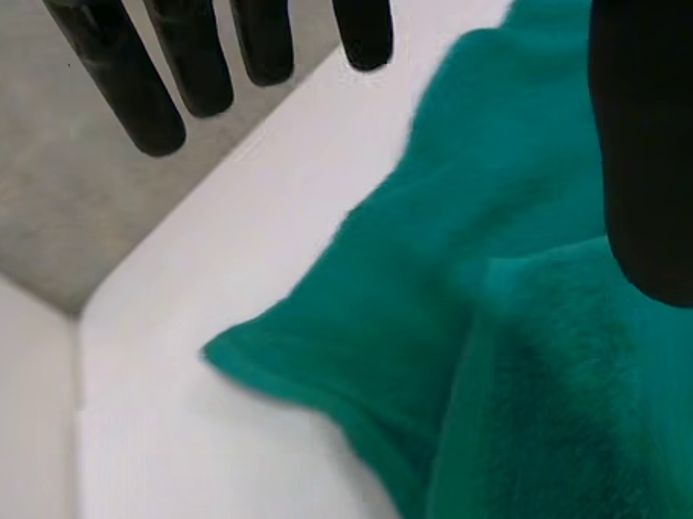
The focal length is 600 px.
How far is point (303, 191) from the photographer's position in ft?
1.528

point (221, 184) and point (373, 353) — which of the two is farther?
point (221, 184)

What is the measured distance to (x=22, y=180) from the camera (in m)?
0.544

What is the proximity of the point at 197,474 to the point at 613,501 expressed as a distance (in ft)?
0.749

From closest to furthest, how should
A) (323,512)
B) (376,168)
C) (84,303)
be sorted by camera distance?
(323,512), (376,168), (84,303)

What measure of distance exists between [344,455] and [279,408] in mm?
60

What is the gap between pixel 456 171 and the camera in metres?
0.344

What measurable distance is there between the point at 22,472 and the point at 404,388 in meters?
0.277

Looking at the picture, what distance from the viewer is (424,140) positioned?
379mm

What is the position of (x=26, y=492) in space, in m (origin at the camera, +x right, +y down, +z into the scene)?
(-0.202, 0.147, 0.386)

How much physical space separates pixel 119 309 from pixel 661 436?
46.4 centimetres

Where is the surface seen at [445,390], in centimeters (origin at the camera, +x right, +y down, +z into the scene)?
(4.3, 5.7, 26.2)

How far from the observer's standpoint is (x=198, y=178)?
60.5cm

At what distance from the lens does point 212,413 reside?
363mm

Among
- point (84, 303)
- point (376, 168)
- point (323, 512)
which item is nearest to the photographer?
point (323, 512)

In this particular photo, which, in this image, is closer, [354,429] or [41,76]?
[354,429]

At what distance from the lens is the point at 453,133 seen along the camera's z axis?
1.206 ft

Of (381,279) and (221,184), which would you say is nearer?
(381,279)

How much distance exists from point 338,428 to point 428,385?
5.2 cm

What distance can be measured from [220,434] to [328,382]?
0.281ft

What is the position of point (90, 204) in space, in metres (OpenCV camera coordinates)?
(-0.245, -0.053, 0.578)

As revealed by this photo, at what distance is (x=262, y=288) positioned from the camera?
0.415 meters

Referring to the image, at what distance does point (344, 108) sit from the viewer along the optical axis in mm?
508
